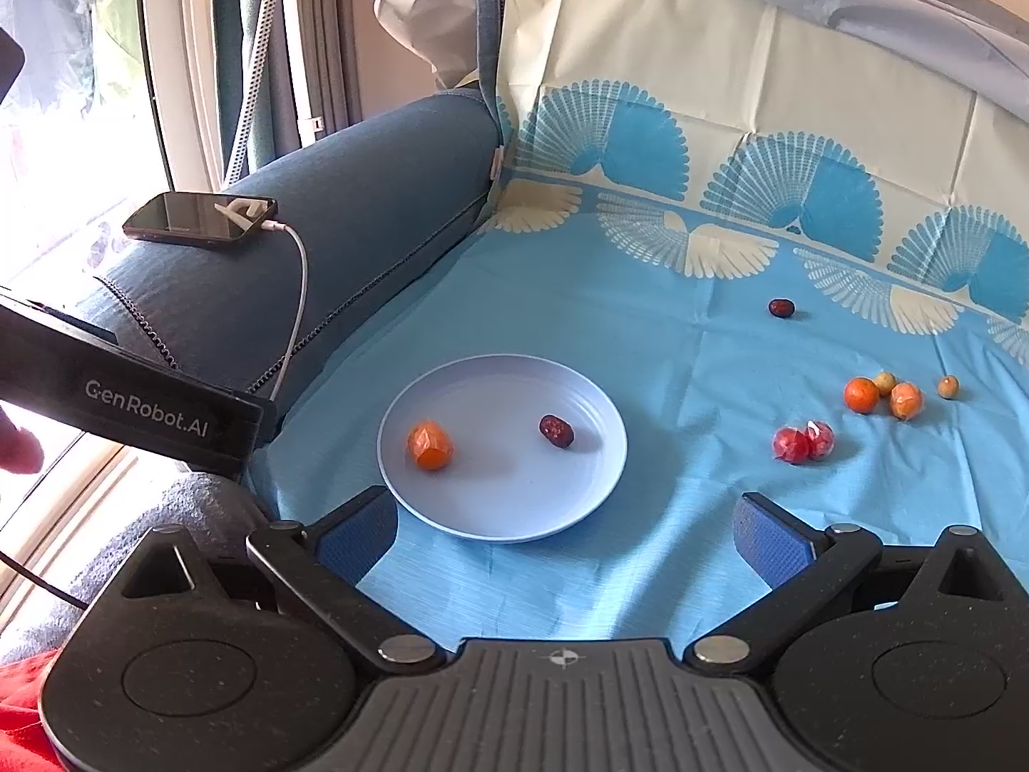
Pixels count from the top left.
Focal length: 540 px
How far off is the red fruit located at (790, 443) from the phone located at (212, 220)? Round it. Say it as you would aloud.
fifty-five centimetres

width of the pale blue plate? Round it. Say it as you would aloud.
twenty centimetres

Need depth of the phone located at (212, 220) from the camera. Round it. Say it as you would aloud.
thirty-nine centimetres

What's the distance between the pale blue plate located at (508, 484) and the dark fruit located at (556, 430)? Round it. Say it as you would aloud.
six centimetres

